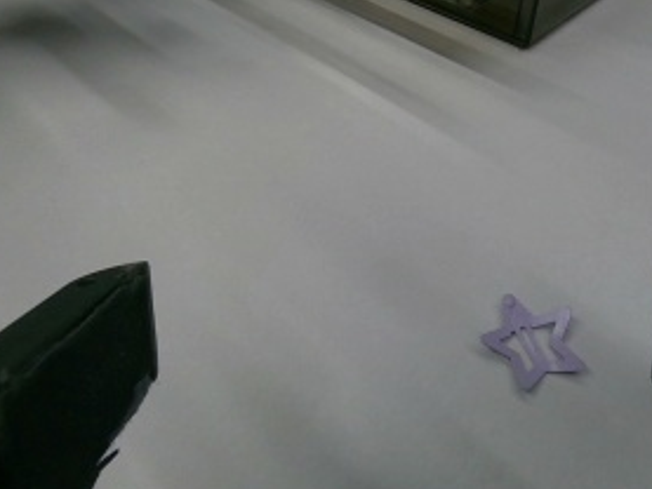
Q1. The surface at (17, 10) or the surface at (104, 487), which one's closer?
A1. The surface at (104, 487).

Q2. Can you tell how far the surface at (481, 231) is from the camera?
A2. 17.4 centimetres.

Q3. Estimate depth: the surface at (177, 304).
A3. 17.2 centimetres.

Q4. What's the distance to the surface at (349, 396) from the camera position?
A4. 14.5 centimetres.

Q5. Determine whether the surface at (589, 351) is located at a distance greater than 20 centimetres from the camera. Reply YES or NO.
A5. NO.

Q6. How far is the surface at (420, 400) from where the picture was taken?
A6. 14.2 centimetres.

